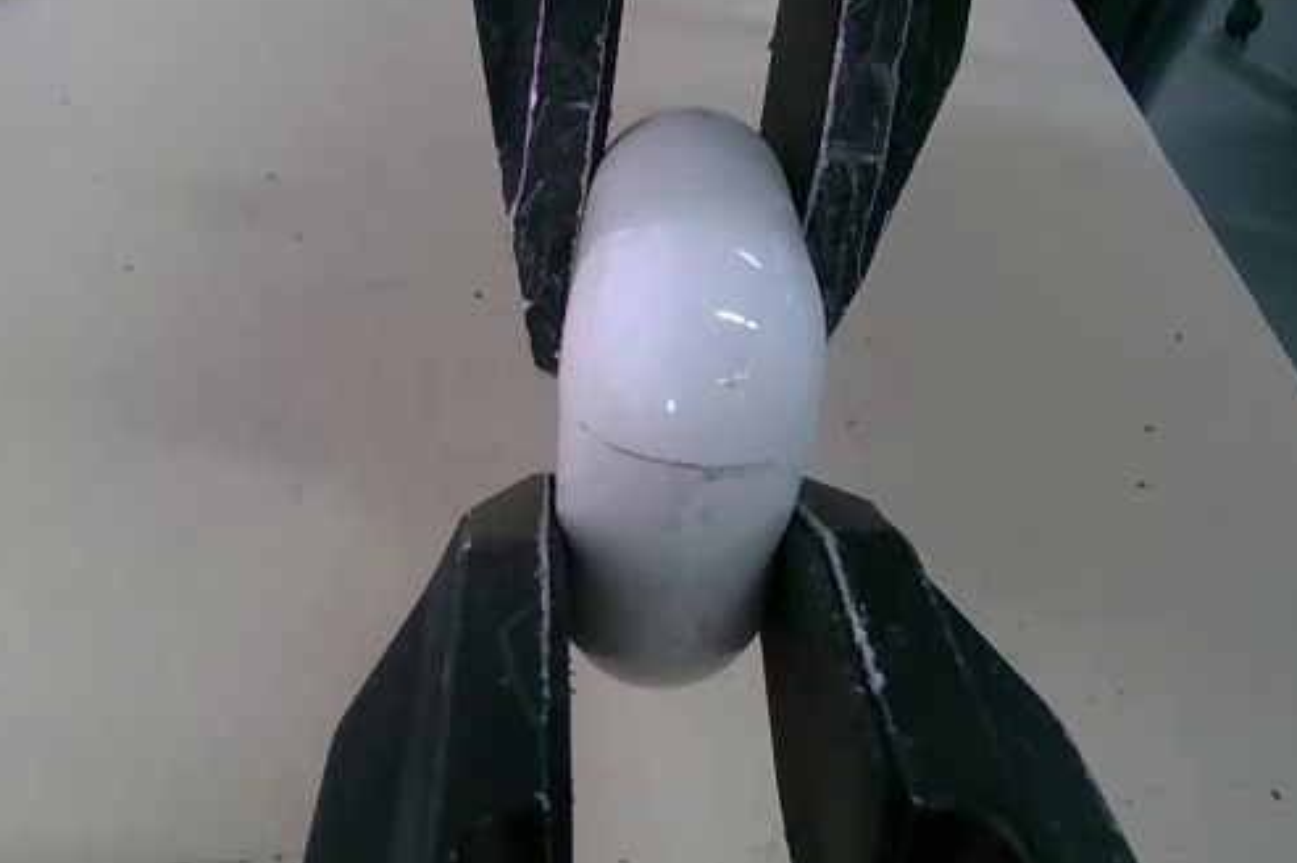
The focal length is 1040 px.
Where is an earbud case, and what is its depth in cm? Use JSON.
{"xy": [687, 443], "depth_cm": 7.2}
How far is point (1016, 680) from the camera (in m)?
0.07
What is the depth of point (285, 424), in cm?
16.4
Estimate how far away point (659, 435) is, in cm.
7.2
